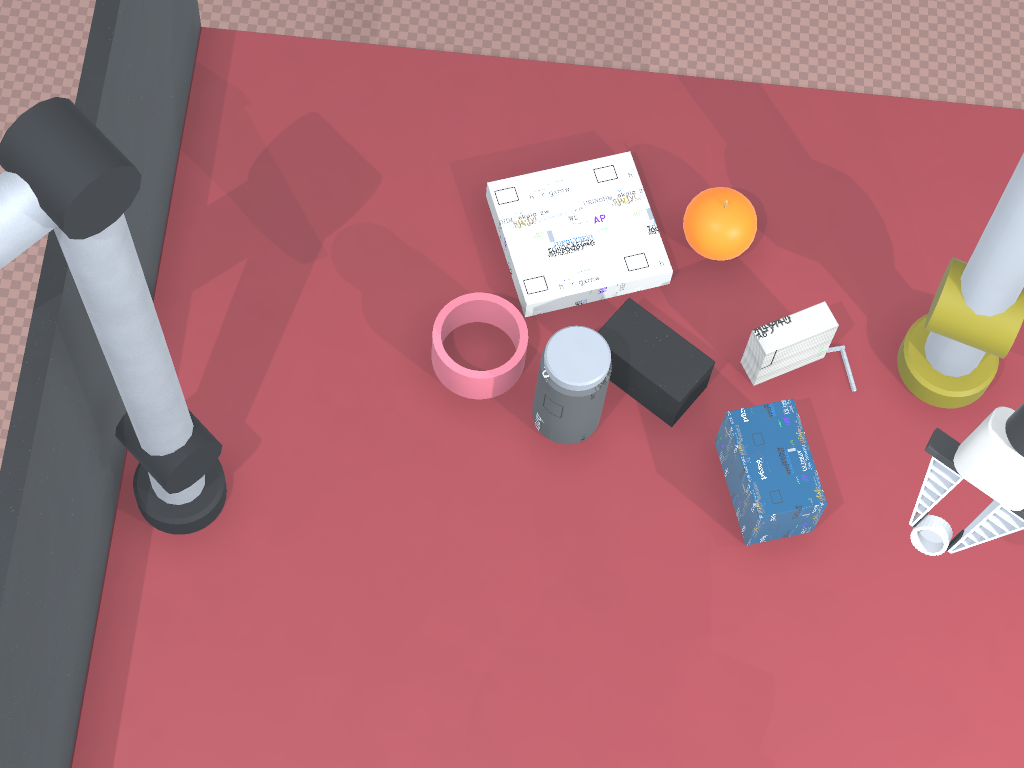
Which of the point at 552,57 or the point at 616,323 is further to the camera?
the point at 552,57

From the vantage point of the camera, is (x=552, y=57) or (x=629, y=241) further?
(x=552, y=57)

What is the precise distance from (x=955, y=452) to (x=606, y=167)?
65.5cm

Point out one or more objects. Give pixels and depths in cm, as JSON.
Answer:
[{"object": "box", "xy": [578, 234], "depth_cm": 200.9}]

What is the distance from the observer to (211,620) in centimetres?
185.0

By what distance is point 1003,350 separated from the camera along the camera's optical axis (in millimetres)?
1864

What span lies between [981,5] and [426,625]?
5.712ft

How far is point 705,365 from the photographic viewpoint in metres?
1.92

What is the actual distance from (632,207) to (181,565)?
571 millimetres

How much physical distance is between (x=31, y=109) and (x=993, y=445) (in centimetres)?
70.8

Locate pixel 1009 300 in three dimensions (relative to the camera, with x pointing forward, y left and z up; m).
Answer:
(1.833, -0.452, 0.076)

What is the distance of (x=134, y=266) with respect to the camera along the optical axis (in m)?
1.45

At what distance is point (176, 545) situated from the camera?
1.88m

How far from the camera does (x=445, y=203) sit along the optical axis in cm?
204.8

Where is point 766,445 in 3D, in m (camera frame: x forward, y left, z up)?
(1.875, -0.237, -0.057)

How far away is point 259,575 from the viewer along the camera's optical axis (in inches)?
73.66

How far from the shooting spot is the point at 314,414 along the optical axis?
1942mm

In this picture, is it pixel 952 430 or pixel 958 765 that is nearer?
pixel 958 765
